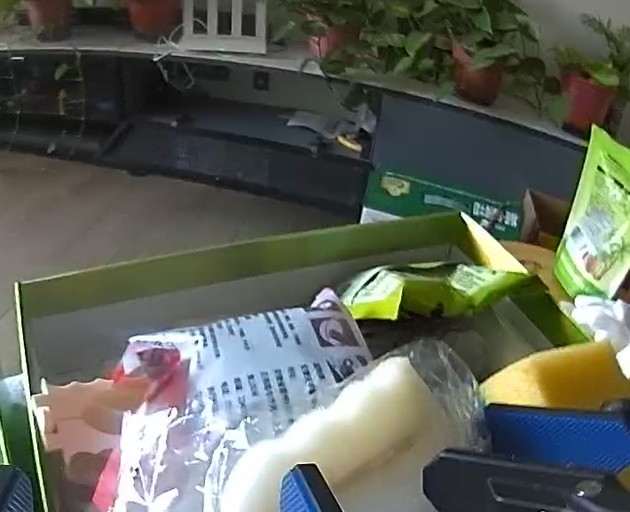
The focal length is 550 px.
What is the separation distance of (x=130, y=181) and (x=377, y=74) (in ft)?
2.53

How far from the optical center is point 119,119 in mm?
1445

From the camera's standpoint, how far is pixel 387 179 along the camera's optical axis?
1.16 m

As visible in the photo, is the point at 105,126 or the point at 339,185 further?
the point at 105,126

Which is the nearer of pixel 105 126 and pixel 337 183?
pixel 337 183

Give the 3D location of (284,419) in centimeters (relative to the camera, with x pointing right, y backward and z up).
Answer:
(-0.8, -15.9, -4.8)

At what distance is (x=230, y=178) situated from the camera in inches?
51.43

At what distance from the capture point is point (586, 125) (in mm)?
1182

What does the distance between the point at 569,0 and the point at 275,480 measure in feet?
4.92

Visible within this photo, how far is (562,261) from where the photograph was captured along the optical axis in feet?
2.18

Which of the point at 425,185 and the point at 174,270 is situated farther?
the point at 425,185

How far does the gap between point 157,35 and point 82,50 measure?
204 millimetres

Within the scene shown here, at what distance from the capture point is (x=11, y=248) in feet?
4.00

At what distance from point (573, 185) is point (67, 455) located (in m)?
1.31

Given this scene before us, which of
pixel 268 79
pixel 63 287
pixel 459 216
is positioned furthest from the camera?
pixel 268 79

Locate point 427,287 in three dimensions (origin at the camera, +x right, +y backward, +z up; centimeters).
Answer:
(5.3, -25.5, -1.4)

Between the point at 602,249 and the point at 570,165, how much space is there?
0.70m

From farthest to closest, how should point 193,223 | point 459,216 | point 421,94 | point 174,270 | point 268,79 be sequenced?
point 268,79 > point 193,223 > point 421,94 > point 459,216 > point 174,270

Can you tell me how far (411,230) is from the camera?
338 mm

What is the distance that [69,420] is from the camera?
0.17m

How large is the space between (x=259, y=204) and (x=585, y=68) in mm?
942

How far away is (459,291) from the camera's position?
0.884ft

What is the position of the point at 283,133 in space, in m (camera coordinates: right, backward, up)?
(-0.073, -1.437, 0.324)
